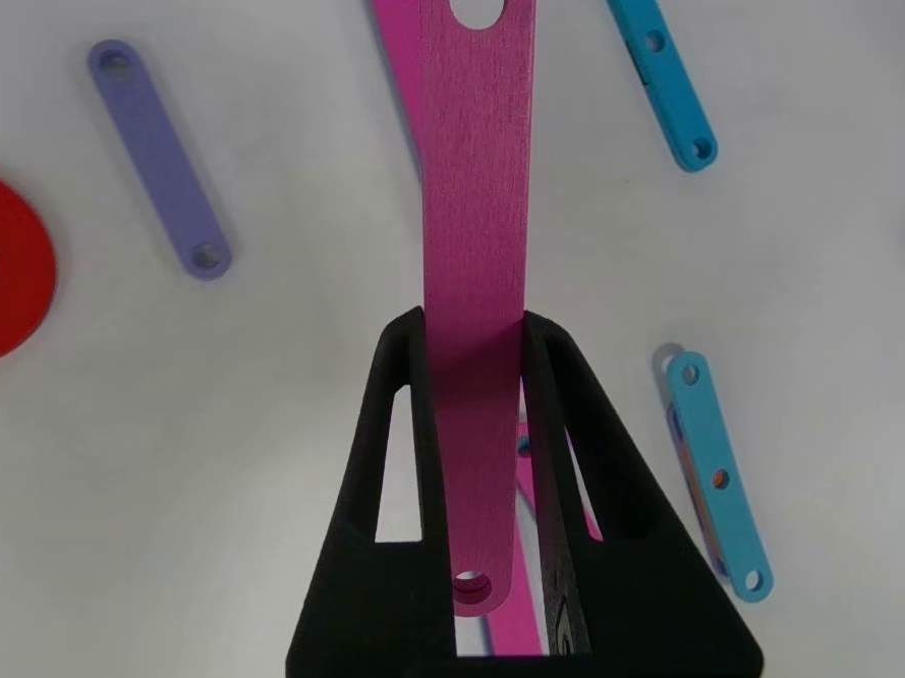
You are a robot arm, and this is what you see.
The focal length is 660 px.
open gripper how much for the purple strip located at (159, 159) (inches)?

0.7 inches

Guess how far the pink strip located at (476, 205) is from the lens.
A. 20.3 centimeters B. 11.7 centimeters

B.

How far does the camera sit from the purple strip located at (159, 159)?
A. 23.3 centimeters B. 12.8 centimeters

A.

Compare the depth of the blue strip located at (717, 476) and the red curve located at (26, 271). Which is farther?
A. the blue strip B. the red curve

A.

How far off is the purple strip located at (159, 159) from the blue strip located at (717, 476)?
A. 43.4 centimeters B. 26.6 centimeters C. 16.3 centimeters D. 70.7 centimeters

B.

